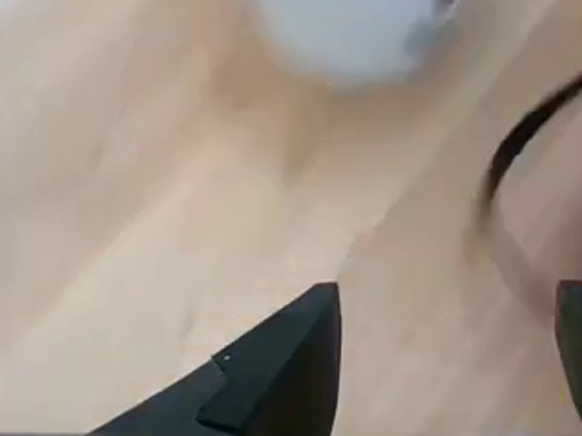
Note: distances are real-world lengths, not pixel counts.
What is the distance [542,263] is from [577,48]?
0.136 m

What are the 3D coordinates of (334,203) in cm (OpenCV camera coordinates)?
(2.3, -0.7, 29.5)

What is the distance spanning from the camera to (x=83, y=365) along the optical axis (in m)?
0.276

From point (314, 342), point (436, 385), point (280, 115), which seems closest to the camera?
point (314, 342)

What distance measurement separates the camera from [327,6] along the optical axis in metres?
0.257

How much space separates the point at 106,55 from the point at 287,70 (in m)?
0.097

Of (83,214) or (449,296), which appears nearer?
(449,296)

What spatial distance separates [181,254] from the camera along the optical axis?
292 millimetres

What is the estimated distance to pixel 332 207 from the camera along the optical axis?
0.966ft

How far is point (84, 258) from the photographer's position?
0.295m

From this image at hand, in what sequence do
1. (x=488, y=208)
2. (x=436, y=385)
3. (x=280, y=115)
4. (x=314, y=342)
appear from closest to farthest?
(x=314, y=342) < (x=436, y=385) < (x=488, y=208) < (x=280, y=115)

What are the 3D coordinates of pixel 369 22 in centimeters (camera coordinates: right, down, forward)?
(3.6, -9.0, 26.9)

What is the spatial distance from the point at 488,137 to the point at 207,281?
0.161 m

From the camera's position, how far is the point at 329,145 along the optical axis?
307mm

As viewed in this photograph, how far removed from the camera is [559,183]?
0.290 m

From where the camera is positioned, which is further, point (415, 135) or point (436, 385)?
point (415, 135)

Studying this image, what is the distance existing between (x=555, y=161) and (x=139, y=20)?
0.790 feet

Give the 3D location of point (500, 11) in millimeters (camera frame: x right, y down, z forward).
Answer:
(124, -122, 332)

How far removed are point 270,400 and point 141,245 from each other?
237 mm

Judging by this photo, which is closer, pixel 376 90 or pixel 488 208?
pixel 488 208

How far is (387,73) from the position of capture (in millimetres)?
319

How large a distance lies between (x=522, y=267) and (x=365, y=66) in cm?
13.2

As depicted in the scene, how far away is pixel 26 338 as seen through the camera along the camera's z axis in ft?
0.927
